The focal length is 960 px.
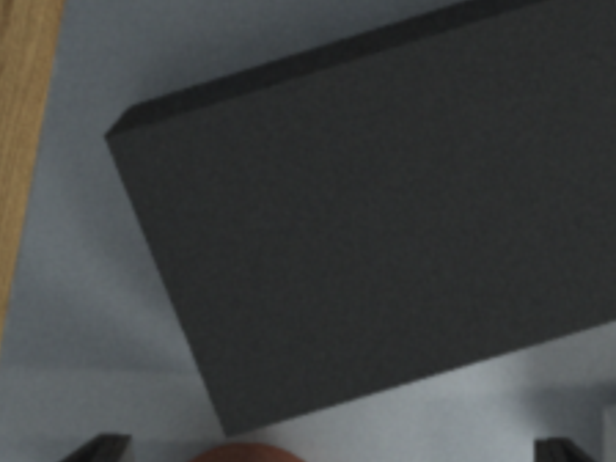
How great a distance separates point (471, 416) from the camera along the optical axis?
35.9 centimetres

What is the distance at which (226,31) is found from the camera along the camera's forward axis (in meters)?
0.313

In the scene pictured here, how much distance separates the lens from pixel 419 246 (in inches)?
11.46

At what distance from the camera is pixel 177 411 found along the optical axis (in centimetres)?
35.9

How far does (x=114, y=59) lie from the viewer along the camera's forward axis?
316 millimetres

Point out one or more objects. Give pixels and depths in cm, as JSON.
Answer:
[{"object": "box", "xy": [402, 199], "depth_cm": 28.6}]
